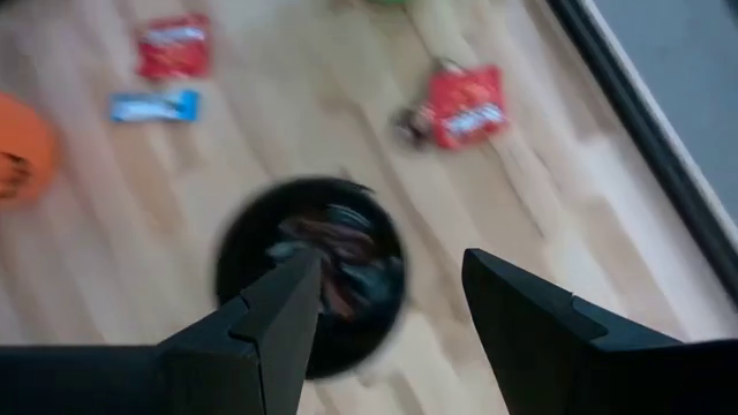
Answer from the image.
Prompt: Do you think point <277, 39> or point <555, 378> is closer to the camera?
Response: Point <555, 378>.

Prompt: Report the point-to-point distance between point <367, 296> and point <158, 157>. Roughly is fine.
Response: About 11 inches.

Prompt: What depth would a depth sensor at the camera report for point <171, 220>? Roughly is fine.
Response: About 16 inches.

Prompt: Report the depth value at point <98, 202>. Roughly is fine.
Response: About 16 inches.

